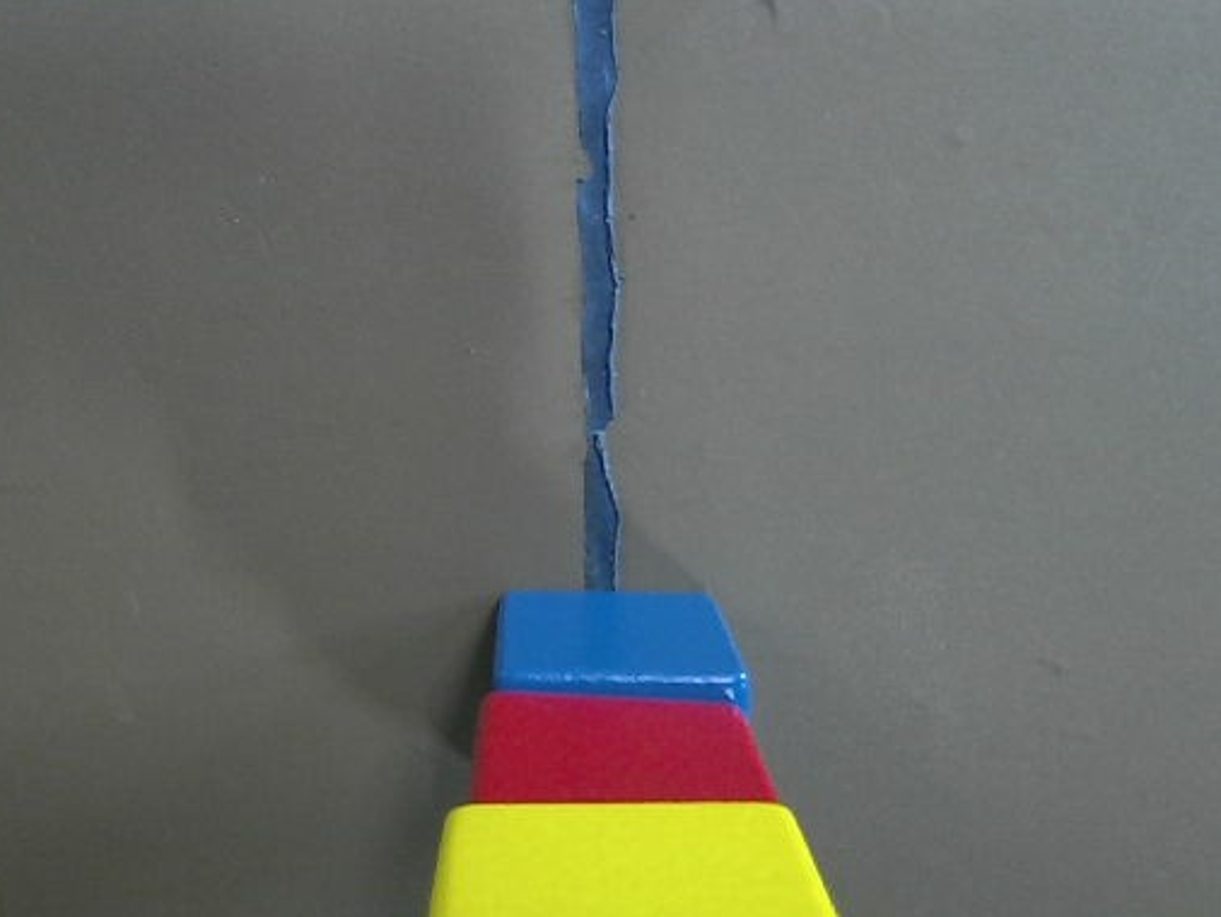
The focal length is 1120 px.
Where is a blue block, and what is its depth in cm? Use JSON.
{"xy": [616, 645], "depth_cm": 23.0}
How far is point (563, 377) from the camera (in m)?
0.256
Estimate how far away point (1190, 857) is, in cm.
27.7
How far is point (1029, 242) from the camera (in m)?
0.253
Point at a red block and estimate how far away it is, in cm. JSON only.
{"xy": [626, 746], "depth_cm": 19.4}
